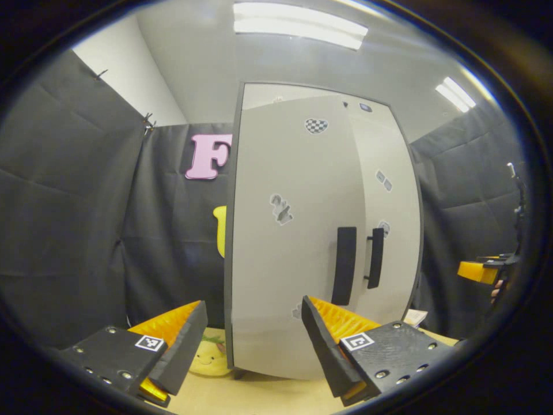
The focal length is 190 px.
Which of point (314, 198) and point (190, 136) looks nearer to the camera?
point (314, 198)

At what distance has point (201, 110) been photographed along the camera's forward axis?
92.38 inches

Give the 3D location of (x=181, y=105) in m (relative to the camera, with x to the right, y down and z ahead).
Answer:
(-1.380, -1.796, 2.117)

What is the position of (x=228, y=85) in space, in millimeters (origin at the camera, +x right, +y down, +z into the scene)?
(-582, -1895, 1908)

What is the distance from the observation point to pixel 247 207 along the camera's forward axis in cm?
39.0

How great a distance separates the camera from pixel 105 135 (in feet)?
1.875

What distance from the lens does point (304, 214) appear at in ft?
1.249

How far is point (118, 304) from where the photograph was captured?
54.3 cm

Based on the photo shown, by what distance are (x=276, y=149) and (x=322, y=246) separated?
0.872ft

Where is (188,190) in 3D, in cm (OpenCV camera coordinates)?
(-47.6, -10.7, 91.6)

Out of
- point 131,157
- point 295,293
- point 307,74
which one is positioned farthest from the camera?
point 307,74

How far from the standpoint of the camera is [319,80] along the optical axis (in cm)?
189.9

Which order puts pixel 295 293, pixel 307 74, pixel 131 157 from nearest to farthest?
1. pixel 295 293
2. pixel 131 157
3. pixel 307 74

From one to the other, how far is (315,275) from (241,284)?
16.0cm

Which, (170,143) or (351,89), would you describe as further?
(351,89)

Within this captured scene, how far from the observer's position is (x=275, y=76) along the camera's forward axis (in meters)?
1.834

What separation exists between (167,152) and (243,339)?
3.745 ft

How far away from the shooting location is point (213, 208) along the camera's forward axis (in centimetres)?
92.0

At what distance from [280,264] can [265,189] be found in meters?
0.183

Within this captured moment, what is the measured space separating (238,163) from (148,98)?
1982 millimetres

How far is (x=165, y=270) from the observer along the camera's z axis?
0.761 meters

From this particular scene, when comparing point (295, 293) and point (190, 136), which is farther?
point (190, 136)

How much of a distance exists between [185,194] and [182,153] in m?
0.309
